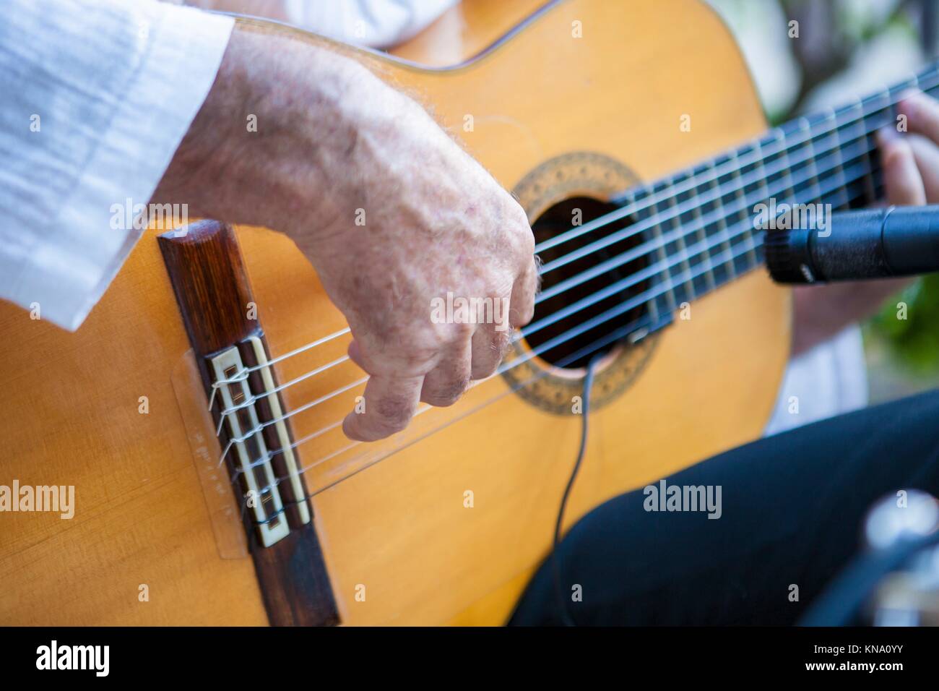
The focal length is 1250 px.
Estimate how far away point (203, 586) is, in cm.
48.7
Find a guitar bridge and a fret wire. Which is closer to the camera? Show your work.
Guitar bridge: at (249, 421), depth ≈ 49.0 cm
Fret wire: at (682, 246), depth ≈ 63.3 cm
Depths: 49.0 < 63.3
Closer to the camera: guitar bridge
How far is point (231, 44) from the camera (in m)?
0.419
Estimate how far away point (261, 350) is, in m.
0.493
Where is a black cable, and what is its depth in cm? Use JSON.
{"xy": [568, 489], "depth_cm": 60.1}
